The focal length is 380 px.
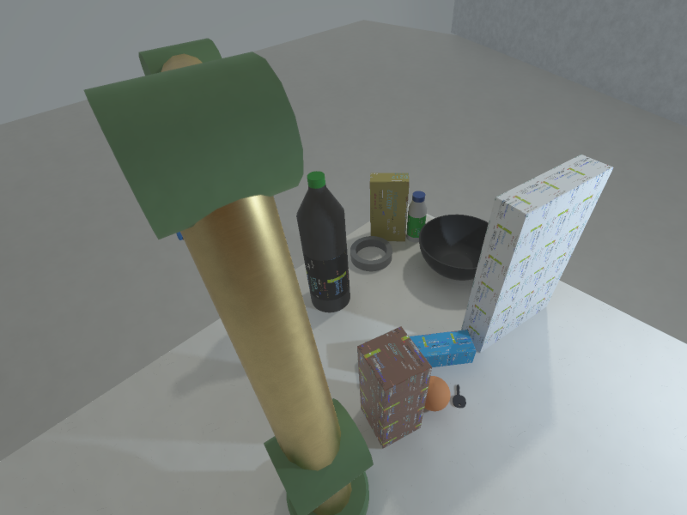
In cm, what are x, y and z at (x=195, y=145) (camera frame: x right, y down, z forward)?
(-7.9, -6.0, 20.1)

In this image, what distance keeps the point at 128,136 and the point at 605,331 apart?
856mm

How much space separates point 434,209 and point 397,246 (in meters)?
1.367

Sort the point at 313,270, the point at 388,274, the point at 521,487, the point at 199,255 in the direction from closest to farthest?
1. the point at 199,255
2. the point at 521,487
3. the point at 313,270
4. the point at 388,274

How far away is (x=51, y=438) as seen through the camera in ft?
2.136

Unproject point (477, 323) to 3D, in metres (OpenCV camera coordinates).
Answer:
(0.244, 0.120, 0.690)

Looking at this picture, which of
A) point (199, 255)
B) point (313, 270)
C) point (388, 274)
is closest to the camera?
point (199, 255)

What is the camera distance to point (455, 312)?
0.796 meters

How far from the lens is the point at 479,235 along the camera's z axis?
2.966 ft

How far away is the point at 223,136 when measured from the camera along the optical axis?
0.679 feet

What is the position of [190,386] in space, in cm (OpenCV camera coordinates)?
(-28.6, 24.2, 70.7)

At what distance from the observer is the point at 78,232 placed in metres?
2.277

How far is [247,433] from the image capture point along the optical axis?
63.7 cm

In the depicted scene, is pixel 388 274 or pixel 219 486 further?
pixel 388 274

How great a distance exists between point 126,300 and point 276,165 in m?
1.924

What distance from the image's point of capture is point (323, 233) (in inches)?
26.15

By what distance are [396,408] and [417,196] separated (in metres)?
0.512

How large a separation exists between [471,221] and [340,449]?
25.53 inches

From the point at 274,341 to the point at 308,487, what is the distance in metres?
0.206

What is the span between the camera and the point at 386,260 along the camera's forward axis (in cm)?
89.0

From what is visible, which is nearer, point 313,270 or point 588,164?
point 588,164

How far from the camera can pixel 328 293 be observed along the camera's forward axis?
0.774m
